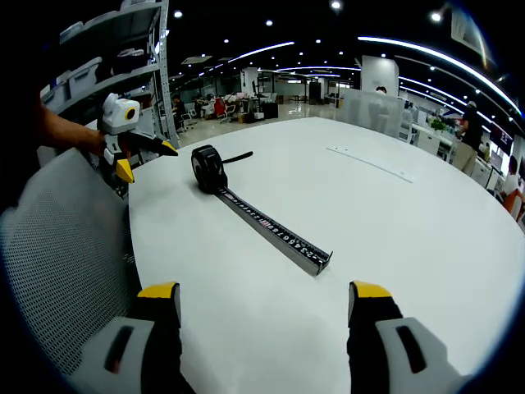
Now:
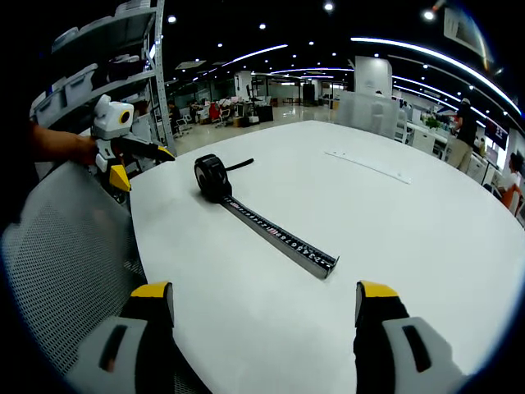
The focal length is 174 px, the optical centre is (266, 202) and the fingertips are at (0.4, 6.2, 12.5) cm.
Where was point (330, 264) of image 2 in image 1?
[323, 259]
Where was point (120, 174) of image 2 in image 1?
[124, 167]
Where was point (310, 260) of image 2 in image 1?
[302, 255]
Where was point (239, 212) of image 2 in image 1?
[233, 203]
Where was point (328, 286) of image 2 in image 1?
[320, 282]
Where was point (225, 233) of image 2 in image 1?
[220, 225]
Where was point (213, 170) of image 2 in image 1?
[209, 160]
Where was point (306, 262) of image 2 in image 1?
[298, 256]
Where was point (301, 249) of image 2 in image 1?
[293, 242]
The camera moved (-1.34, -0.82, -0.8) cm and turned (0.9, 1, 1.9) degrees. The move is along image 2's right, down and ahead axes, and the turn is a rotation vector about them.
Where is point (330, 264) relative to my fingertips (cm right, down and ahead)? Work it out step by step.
In image 1: (323, 259)
Lens distortion: small
Corrected for the turn = (323, 259) rotated by (-0.9, -1, -1.9) degrees = (322, 260)
Shift in x = 322 - 330 = -8 px, too small to triangulate
Depth by eye ≈ 19.4 cm
Right of the camera ≈ 7.9 cm
Down from the camera ≈ 7.5 cm
Offset = (right, down, depth) - fingertips = (7.9, 7.5, 19.4) - (0.4, 6.2, 12.5) = (7.5, 1.3, 6.9) cm
Between the fingers? no
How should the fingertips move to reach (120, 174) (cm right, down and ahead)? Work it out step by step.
In image 1: (124, 167)
Lens distortion: too large to triangulate
Depth by eye ≈ 17.9 cm
Right of the camera ≈ -20.8 cm
Down from the camera ≈ -4.0 cm
Offset = (right, down, depth) - fingertips = (-20.8, -4.0, 17.9) - (0.4, 6.2, 12.5) = (-21.2, -10.2, 5.4) cm
Between the fingers? no
